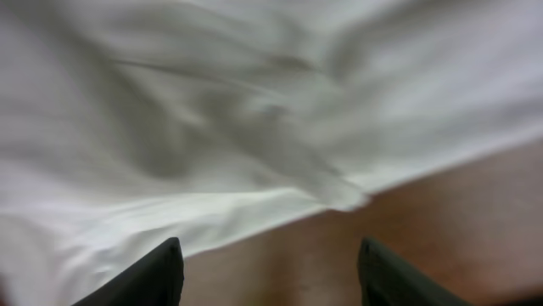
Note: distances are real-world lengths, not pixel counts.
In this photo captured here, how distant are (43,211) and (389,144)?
21.5 cm

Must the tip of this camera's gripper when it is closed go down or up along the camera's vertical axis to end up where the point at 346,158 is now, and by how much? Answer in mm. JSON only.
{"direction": "up", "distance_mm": 31}

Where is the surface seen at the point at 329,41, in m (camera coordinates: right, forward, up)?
(0.024, 0.115, 0.047)

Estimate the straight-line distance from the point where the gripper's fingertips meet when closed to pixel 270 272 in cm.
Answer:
11.6

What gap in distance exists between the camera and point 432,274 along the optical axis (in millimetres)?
193

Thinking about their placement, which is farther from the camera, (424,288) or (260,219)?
(260,219)

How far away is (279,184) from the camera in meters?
0.156

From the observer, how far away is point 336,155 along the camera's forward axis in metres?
0.145

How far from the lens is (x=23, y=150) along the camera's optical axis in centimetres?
15.2

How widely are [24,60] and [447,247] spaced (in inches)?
10.09

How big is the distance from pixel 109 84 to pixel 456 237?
21.6 centimetres

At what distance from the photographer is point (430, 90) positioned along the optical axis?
124 mm

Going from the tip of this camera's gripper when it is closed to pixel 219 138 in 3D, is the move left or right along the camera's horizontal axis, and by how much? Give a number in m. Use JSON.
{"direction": "left", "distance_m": 0.026}

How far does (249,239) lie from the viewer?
0.181 meters

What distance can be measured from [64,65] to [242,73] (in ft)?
0.270

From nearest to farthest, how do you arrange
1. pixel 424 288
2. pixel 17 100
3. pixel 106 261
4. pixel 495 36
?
pixel 424 288
pixel 495 36
pixel 17 100
pixel 106 261

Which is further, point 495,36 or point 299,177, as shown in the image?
point 299,177

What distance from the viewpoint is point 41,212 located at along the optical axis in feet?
0.583

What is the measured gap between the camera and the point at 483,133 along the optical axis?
0.439 feet

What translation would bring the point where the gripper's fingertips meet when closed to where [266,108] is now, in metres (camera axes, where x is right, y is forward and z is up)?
(-0.002, 0.037, 0.055)

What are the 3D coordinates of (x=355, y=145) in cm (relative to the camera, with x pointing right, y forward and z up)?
(4.2, 14.1, 0.4)

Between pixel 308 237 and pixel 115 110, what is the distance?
13.3 cm

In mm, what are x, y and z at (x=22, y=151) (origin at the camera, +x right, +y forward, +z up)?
(-140, 153, 1)

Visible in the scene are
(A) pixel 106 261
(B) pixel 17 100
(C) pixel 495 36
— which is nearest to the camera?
(C) pixel 495 36

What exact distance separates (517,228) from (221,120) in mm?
187

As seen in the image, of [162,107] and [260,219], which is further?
[260,219]

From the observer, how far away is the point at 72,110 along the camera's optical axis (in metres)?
0.138
